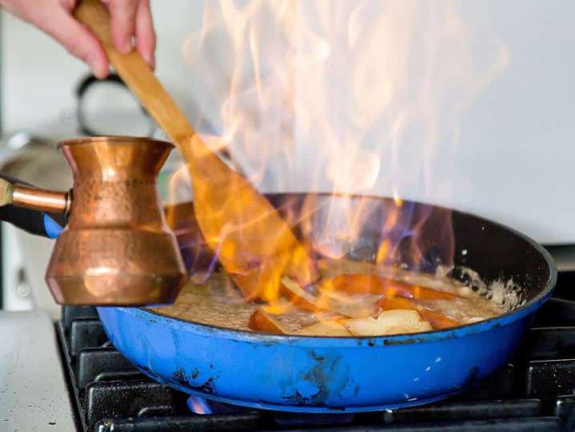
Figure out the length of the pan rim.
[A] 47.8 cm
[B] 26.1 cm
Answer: B
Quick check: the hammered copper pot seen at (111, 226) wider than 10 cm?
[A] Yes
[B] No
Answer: B
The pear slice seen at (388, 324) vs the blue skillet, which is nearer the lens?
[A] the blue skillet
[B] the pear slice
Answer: A
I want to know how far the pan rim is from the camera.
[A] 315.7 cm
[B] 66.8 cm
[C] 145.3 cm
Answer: B
